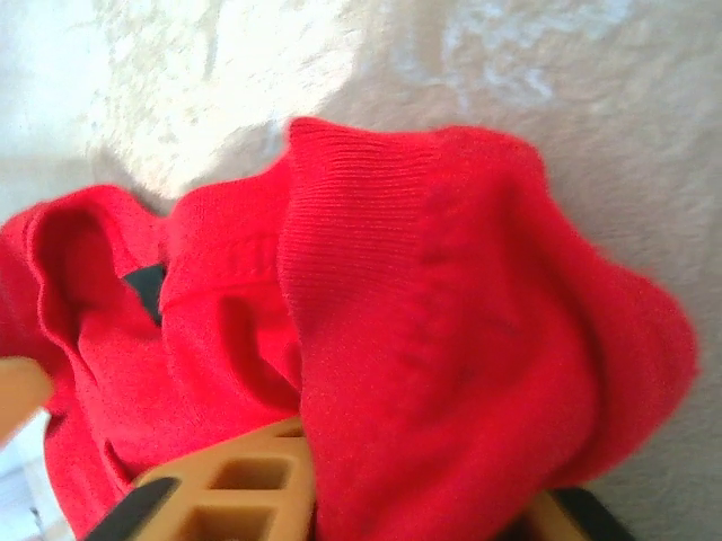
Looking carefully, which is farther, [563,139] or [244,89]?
[244,89]

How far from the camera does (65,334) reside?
14.4 cm

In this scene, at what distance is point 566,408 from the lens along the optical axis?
55 millimetres

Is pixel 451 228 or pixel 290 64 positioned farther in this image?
pixel 290 64

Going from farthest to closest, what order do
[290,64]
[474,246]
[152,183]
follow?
1. [152,183]
2. [290,64]
3. [474,246]

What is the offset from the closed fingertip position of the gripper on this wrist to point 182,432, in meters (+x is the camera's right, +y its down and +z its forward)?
(-0.044, 0.007, 0.015)

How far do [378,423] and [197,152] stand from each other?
89mm

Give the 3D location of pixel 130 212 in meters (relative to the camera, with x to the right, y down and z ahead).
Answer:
(-0.068, -0.016, 0.131)

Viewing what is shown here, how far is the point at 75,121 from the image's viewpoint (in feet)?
0.55

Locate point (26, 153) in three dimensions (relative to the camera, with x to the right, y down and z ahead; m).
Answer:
(-0.166, -0.057, 0.220)

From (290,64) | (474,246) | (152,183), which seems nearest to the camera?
(474,246)

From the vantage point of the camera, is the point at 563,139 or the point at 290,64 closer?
the point at 563,139

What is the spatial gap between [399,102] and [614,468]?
0.214ft

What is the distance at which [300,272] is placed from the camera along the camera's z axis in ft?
0.22

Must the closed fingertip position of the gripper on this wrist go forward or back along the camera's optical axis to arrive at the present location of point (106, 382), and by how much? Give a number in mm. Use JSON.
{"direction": "forward", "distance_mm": 34}

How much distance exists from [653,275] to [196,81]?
0.11 m

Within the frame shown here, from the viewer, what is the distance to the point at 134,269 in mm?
124

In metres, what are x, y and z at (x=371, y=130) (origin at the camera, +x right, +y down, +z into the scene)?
(0.002, -0.024, 0.079)

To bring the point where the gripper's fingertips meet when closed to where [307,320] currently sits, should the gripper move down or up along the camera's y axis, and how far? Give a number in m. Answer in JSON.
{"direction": "up", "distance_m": 0.026}

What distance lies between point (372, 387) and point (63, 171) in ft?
0.63

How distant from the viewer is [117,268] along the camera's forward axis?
0.13 metres

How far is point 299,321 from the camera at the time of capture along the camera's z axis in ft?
0.22

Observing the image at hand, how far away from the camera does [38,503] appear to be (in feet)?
1.91

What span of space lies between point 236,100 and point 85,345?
0.09 m

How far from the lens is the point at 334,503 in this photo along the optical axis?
0.06 m

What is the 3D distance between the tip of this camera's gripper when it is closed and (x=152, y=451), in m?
0.06

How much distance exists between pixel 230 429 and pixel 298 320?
4.5 centimetres
